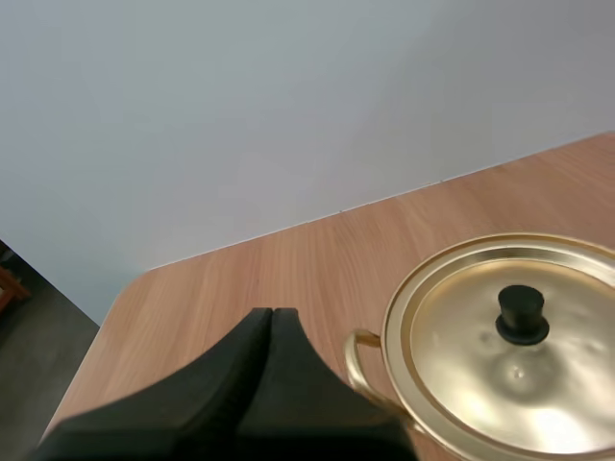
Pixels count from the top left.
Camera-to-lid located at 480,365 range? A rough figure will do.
The depth is 0.21 m.
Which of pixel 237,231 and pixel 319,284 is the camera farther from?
Pixel 237,231.
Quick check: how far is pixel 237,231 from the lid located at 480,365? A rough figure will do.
Roughly 0.39 m.
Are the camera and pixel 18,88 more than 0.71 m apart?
No
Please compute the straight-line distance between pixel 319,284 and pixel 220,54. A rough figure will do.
I get 0.27 m.
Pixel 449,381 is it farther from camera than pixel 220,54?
No
